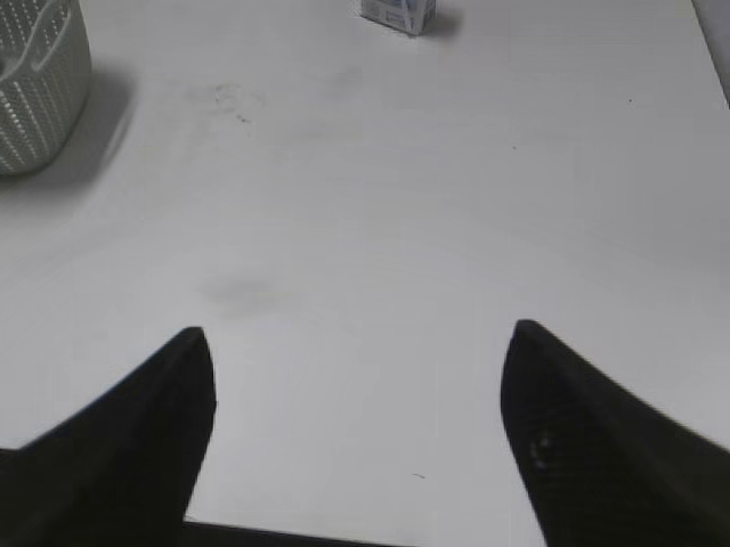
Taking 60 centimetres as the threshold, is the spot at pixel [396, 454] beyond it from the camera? No
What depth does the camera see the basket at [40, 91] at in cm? 36.6
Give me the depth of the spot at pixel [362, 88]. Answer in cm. 47.1
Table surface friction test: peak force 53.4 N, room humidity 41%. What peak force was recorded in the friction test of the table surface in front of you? 53.4 N
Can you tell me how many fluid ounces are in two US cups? 16 fluid ounces
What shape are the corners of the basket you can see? The visible corner of the basket is rounded.
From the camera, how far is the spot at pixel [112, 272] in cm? 36.9
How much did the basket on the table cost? Can't tell from the photo.
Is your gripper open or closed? Your gripper is open, with its two fingers spread apart.
